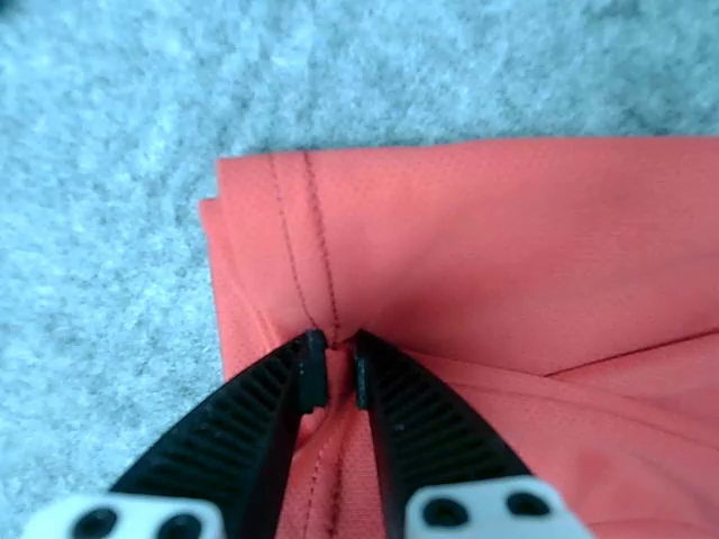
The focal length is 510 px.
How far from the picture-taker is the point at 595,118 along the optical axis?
10.3 centimetres

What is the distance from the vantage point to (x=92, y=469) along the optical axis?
0.456 feet

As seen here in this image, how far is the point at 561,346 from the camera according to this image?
11.9 centimetres

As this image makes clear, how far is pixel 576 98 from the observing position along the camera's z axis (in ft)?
0.333

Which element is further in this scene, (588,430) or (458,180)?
(588,430)

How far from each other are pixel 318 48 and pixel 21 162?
6.5 cm

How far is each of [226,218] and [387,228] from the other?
34mm

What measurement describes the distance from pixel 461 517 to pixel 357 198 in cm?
6.0

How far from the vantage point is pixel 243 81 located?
0.100 metres

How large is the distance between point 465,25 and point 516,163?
28mm

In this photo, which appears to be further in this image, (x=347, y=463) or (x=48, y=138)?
(x=347, y=463)

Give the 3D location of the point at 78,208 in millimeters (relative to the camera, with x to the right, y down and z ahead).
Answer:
(-57, -12, 110)

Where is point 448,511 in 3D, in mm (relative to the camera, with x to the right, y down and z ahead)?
(15, 36, 75)

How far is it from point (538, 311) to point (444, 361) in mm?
25

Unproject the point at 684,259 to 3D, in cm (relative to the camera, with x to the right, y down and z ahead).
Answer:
(7.3, -0.1, 11.0)

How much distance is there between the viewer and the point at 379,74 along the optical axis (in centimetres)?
10.0

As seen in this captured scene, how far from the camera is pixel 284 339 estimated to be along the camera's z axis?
12.2 cm

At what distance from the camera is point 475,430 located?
90 mm

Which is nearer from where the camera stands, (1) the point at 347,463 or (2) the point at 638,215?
(2) the point at 638,215

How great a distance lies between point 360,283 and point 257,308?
2.5 centimetres

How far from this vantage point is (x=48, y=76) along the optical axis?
0.099 metres
